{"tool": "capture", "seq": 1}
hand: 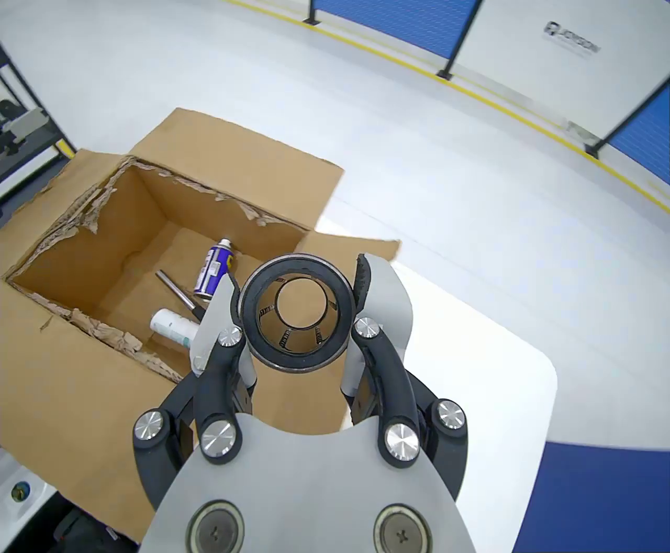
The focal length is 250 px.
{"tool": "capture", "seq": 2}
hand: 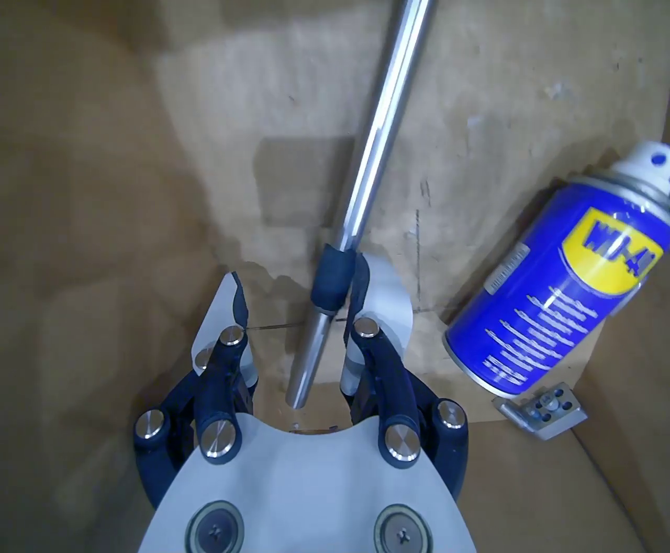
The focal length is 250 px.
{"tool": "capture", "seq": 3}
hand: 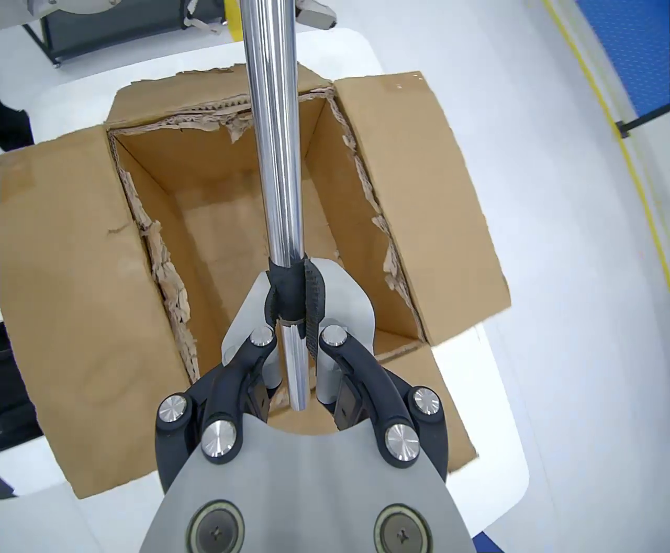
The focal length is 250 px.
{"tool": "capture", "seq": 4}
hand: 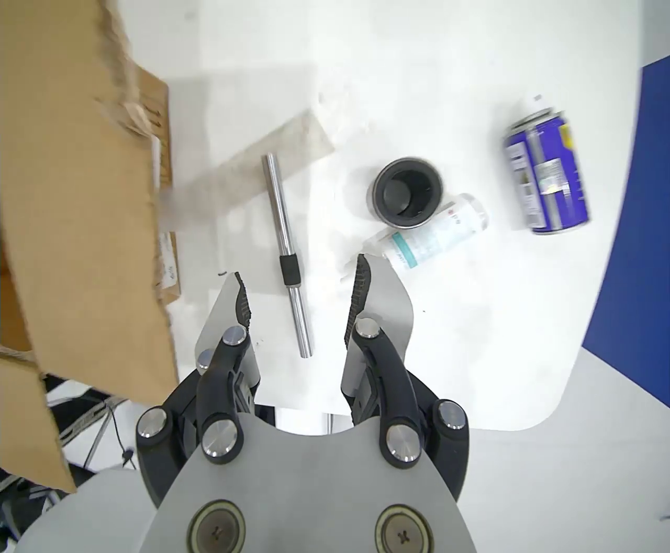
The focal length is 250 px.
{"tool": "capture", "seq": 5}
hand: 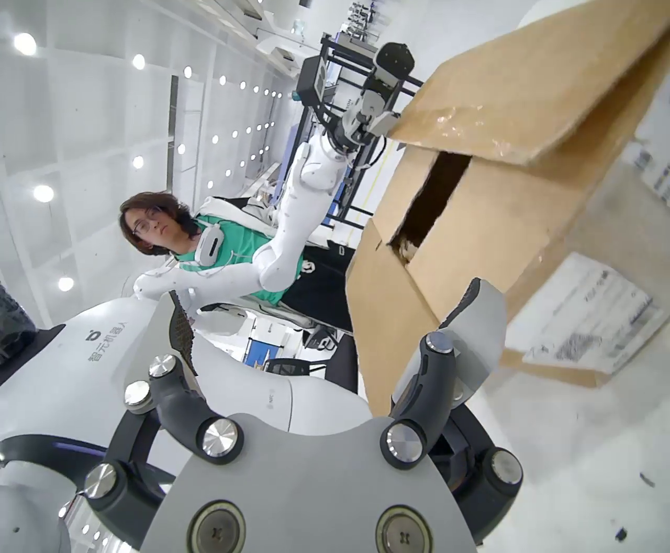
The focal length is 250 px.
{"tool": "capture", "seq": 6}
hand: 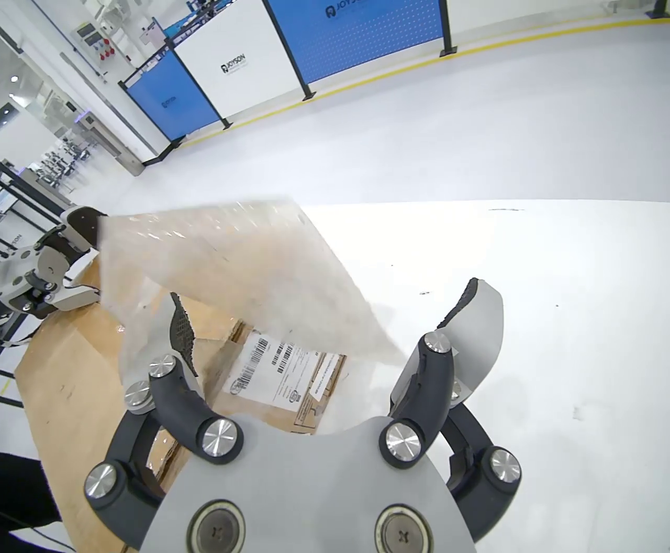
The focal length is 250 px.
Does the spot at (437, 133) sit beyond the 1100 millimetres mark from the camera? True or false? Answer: true
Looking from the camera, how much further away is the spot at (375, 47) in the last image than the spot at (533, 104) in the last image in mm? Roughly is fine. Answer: 933
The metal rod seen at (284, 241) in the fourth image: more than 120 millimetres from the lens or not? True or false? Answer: true
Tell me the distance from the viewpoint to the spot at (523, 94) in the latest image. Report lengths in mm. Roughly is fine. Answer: 1377
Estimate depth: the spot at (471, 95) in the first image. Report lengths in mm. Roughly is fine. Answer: 2208
